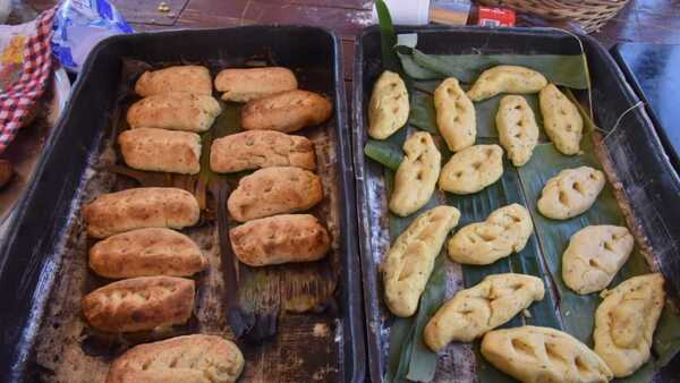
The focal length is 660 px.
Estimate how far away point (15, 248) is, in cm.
63.6
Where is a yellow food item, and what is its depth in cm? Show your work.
Location: (482, 308)
Endpoints: (423, 338), (540, 279)
Size in the image = sqrt((540 - 423)**2 + (338 - 279)**2) = 131 px
Physical size ~ 12.9 cm
Depth = focal length * physical size / size in the image = 660 * 12.9 / 131 = 65.0 cm
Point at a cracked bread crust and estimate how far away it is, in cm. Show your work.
Location: (141, 211)
Endpoints: (83, 215), (197, 204)
Size in the image = sqrt((197 - 83)**2 + (215 - 204)**2) = 115 px
Physical size ~ 12.6 cm
Depth = focal length * physical size / size in the image = 660 * 12.6 / 115 = 72.3 cm
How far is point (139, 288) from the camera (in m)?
0.665
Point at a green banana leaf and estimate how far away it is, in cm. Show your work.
Location: (483, 62)
Endpoints: (401, 62), (585, 71)
Size in the image = sqrt((585 - 401)**2 + (71 - 62)**2) = 184 px
Physical size ~ 24.4 cm
Depth = focal length * physical size / size in the image = 660 * 24.4 / 184 = 87.5 cm
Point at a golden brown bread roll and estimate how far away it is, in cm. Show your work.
Location: (146, 254)
Endpoints: (90, 255), (202, 254)
Size in the image = sqrt((202 - 90)**2 + (255 - 254)**2) = 112 px
Physical size ~ 11.8 cm
Depth = focal length * physical size / size in the image = 660 * 11.8 / 112 = 69.5 cm
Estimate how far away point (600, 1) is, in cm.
90.1
